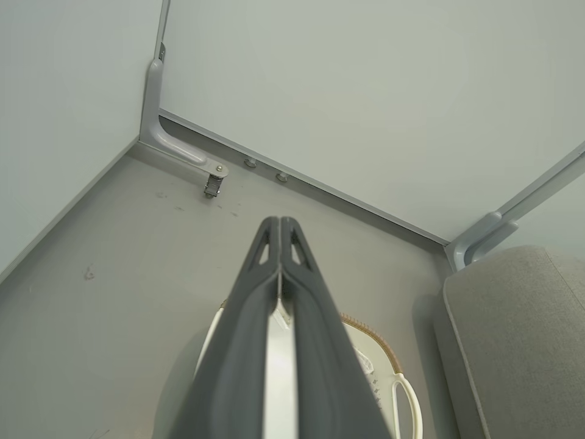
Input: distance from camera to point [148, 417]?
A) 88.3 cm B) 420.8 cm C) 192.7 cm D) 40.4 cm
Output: D)
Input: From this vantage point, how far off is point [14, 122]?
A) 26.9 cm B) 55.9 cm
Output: A)
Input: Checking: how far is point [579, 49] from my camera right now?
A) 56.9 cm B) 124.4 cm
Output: A)
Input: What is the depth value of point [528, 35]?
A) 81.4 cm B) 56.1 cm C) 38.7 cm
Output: B)
